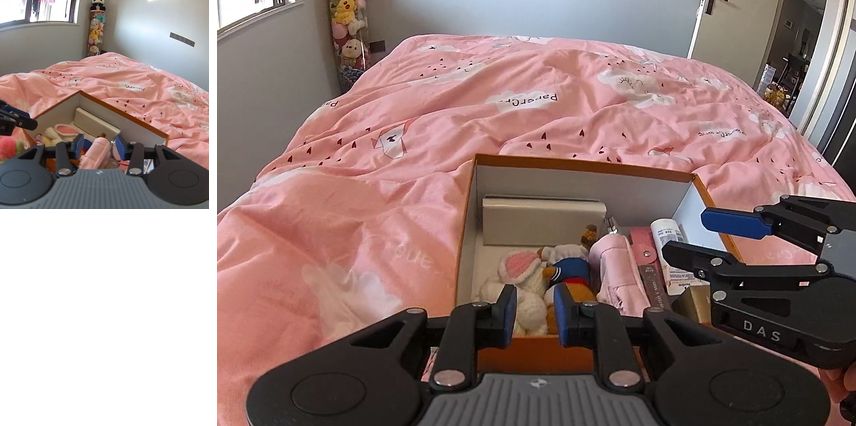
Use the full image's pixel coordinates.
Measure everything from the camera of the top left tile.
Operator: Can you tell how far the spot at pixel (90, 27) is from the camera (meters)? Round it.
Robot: 1.78m.
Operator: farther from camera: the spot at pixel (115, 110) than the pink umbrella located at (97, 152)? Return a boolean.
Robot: True
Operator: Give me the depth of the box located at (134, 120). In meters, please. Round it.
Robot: 0.32m.
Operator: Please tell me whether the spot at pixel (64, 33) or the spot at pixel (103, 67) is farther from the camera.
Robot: The spot at pixel (64, 33).
